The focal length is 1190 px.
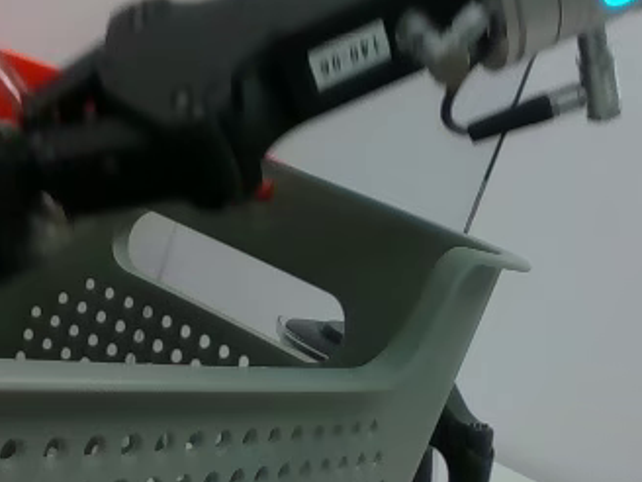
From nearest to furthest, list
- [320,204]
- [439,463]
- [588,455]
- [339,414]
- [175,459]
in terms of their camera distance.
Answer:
[175,459] < [339,414] < [320,204] < [439,463] < [588,455]

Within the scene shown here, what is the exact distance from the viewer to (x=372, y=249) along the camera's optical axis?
1.359 ft

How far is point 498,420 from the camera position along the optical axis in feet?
3.19

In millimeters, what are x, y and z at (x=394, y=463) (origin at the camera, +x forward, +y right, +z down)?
(347, 22, 65)

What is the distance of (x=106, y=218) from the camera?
1.564 feet

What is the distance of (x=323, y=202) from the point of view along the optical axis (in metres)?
0.43

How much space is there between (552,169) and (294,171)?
560mm

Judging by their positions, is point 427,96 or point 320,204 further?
point 427,96

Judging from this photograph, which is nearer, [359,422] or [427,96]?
[359,422]

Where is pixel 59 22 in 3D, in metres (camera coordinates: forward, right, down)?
(0.531, -0.114, -0.095)

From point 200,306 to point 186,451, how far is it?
8.21 inches

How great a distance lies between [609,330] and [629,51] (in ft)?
0.70

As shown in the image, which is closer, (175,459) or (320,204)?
(175,459)

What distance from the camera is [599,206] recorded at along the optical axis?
0.94 metres

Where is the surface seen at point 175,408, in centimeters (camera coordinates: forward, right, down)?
(23.6, -2.9, 3.3)

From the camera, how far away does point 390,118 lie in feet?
3.29

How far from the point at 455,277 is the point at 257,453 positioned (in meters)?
0.08

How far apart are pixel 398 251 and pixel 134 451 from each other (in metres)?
0.19

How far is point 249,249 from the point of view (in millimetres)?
444

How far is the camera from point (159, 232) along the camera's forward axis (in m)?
0.66

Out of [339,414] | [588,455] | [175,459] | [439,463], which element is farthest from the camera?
[588,455]

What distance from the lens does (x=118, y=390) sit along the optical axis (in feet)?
0.71

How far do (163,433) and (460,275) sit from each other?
10.7cm
